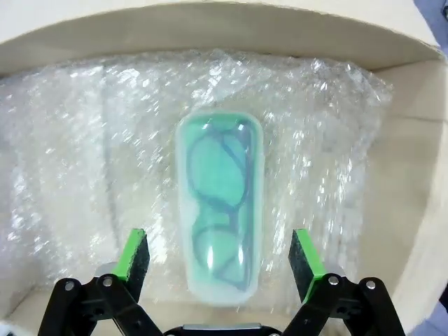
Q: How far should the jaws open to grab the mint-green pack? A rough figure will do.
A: Around 6cm, I'd say.
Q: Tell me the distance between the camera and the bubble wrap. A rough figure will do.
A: Estimated at 19cm.
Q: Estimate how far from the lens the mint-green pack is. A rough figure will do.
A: Around 19cm.
